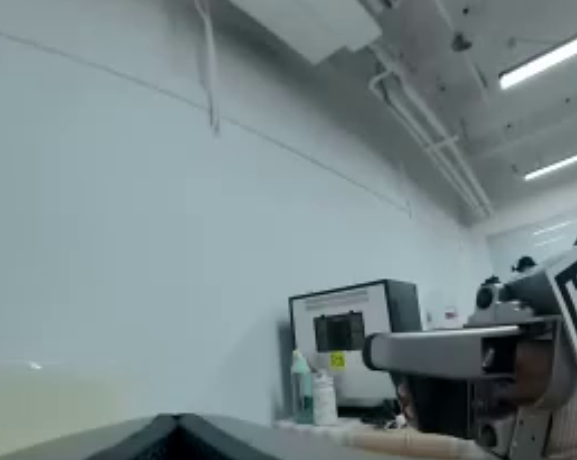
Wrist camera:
Q: Which of the surface at (x=242, y=126) or the surface at (x=90, y=121) is the shorter distance from the camera? Tell me briefly.
A: Closer: the surface at (x=90, y=121)
Q: Give me the depth of the surface at (x=52, y=123). In inches, please. Answer in a sentence.
A: The depth is 34.4in.
Q: For this image, determine the depth of the surface at (x=110, y=405). In inches, please. Tell me briefly.
A: Somewhere near 16.0in.
